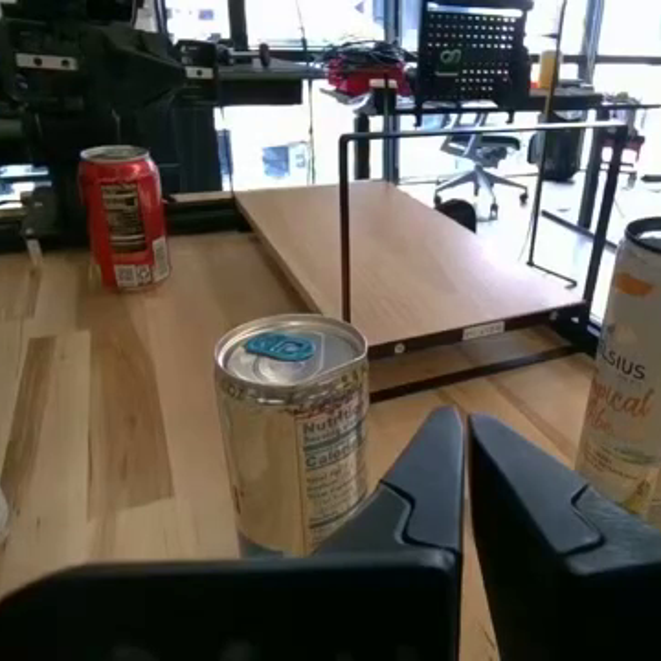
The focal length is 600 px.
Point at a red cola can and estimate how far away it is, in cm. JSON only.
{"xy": [118, 168], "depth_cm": 49.5}
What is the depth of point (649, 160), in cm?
445.2
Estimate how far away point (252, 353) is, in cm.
20.1
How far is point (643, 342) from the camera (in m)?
0.261
